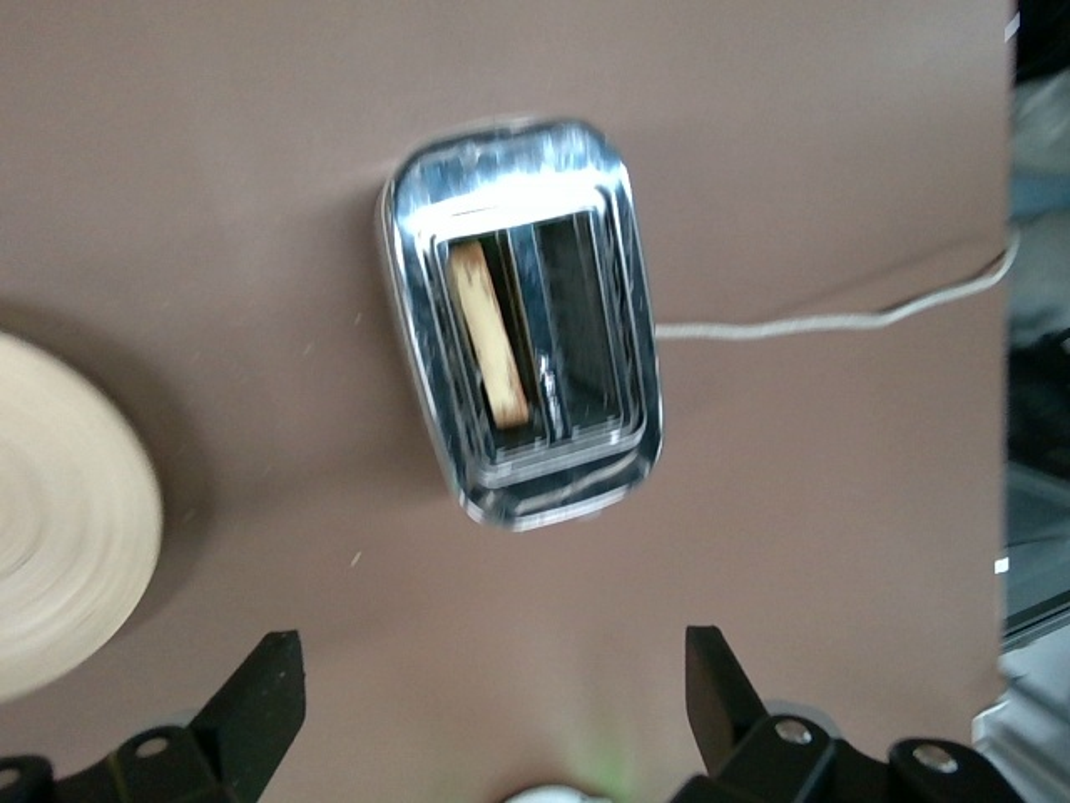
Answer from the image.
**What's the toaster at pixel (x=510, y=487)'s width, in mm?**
156 millimeters.

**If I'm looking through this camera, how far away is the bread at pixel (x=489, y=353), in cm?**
39.4 centimeters.

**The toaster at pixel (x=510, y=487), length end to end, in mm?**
249 millimeters.

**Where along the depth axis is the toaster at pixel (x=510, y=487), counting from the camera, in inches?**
16.5 inches.

